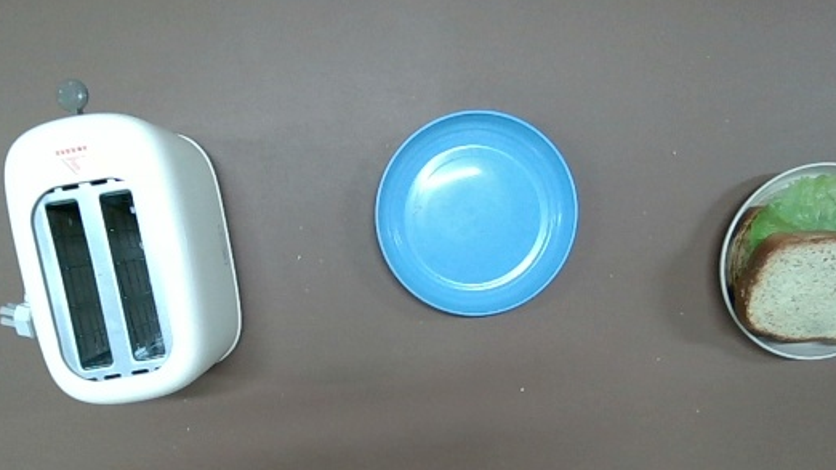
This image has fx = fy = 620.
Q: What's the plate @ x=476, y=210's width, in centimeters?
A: 19.9 cm
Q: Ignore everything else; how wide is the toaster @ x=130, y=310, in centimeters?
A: 18.6 cm
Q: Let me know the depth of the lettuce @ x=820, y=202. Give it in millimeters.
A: 592 mm
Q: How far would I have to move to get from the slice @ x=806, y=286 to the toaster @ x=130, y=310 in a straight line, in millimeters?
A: 603 mm
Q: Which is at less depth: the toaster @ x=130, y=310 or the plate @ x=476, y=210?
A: the toaster
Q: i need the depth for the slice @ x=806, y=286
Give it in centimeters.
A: 57.5 cm
